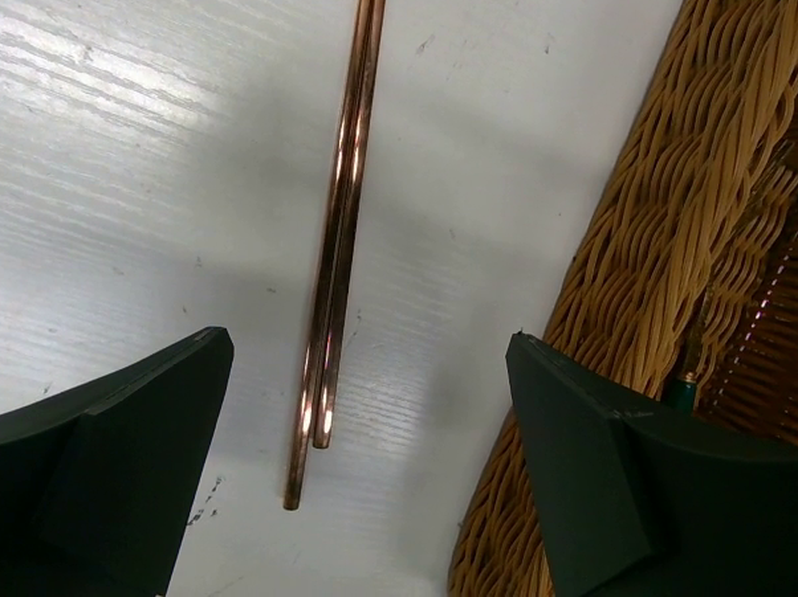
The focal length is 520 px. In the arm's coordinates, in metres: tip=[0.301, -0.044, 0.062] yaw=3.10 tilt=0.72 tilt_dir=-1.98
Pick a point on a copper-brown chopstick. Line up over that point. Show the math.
Copper-brown chopstick: at (316, 342)
Where the gripper would land: (330, 300)
Error right in the image ~ -0.005 m
Error up in the image ~ -0.016 m
Image right, in the arm's axes = (cos(yaw), sin(yaw)) = (cos(3.10), sin(3.10)) = (-0.999, 0.042)
Image up, in the arm's axes = (-sin(yaw), cos(yaw)) = (-0.042, -0.999)
Move = error right * image right + error up * image up = -0.005 * (-0.999, 0.042) + (-0.016) * (-0.042, -0.999) = (0.006, 0.016) m
New position = tip + move = (0.301, -0.044) + (0.006, 0.016) = (0.307, -0.028) m
Distance to move = sqrt(0.006**2 + 0.016**2) = 0.017 m
Already lined up (within 0.02 m)? 0.017 < 0.02, so yes
